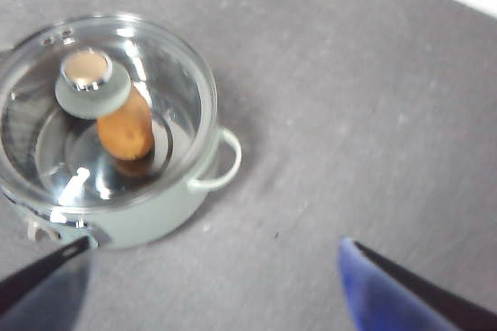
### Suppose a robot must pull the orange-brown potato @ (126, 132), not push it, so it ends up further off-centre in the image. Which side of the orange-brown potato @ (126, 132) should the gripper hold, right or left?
left

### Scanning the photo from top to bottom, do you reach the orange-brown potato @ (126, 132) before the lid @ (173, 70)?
no

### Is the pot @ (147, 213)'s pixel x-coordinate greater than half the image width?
no

